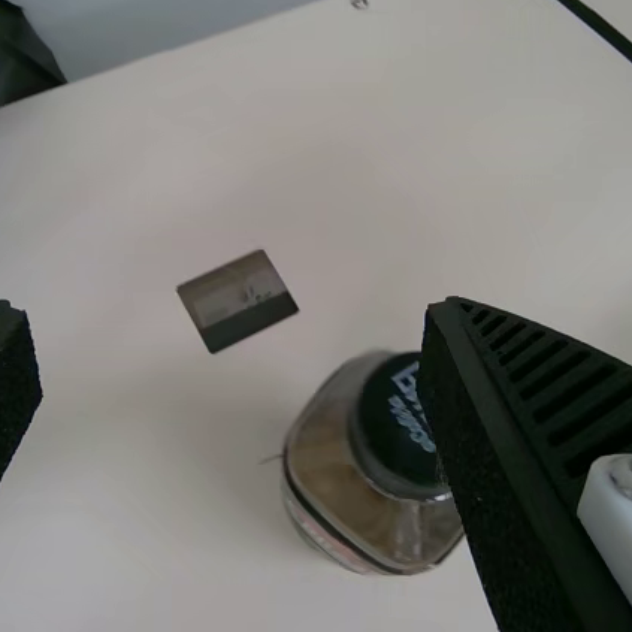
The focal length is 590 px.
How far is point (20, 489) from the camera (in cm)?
30.6
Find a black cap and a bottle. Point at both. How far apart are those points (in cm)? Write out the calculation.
Black cap: at (389, 429), depth ≈ 15.9 cm
Bottle: at (368, 498), depth ≈ 17.1 cm
Offset in the image plane ≈ 2.4 cm
Depth offset = 17.1 − 15.9 = 1.2 cm
Total distance = √(offset in the image plane² + depth offset²) = √(2.4² + 1.2²) = 2.7 cm
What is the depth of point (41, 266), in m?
0.370
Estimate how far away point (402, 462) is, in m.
0.155
